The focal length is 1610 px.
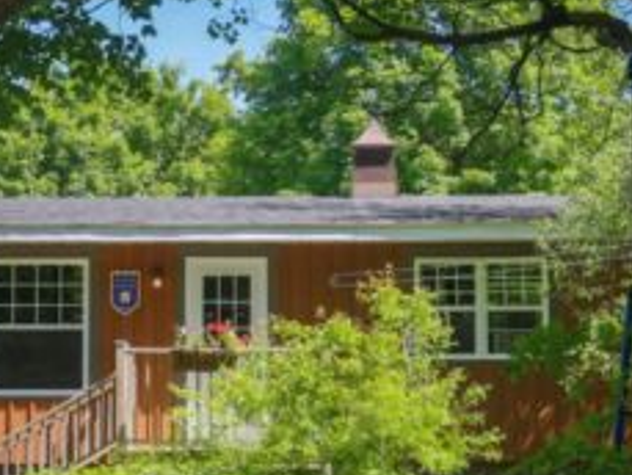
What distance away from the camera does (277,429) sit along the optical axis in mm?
12771

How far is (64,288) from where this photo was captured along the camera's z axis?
18384mm

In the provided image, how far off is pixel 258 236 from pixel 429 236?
1.87 metres

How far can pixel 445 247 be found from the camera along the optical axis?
18399 millimetres

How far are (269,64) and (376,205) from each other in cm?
1718

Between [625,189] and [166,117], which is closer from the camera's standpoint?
[625,189]

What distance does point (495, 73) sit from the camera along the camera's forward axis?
104ft

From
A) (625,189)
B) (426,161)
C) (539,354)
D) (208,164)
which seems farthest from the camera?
(208,164)

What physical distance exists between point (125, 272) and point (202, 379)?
6.27 ft

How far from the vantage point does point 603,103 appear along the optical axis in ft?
76.9

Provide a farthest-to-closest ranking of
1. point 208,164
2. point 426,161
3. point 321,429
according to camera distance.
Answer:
point 208,164 → point 426,161 → point 321,429

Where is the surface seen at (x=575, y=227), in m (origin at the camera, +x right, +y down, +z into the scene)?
(2.69, -0.10, 16.77)

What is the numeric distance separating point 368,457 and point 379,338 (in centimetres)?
102

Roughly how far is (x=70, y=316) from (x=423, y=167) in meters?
14.8

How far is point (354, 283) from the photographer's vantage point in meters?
18.3

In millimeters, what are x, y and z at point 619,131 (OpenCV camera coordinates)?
(3599, -1259, 19189)

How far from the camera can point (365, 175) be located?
2296 centimetres

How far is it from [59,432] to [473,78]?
18408 millimetres

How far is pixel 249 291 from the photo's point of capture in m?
18.5

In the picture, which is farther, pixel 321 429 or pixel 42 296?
pixel 42 296

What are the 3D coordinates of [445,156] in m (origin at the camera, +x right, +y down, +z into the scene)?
(2.60, -1.63, 32.41)

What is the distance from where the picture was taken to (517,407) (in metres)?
17.8
